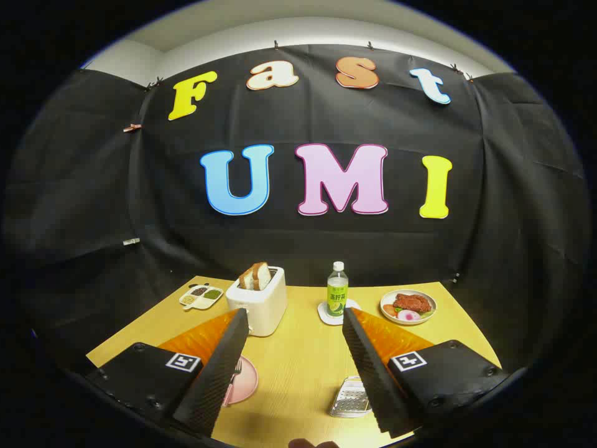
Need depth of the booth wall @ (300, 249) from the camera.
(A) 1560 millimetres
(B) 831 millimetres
(B) 831 millimetres
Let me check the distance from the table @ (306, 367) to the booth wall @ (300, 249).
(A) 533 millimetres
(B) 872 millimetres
(A) 533 millimetres
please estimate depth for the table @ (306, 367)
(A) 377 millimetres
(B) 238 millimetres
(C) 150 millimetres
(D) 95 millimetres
(A) 377 millimetres
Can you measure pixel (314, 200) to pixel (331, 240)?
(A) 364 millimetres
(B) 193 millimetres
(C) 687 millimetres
(B) 193 millimetres
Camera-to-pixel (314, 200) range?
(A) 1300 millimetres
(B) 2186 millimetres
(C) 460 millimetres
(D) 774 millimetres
(D) 774 millimetres
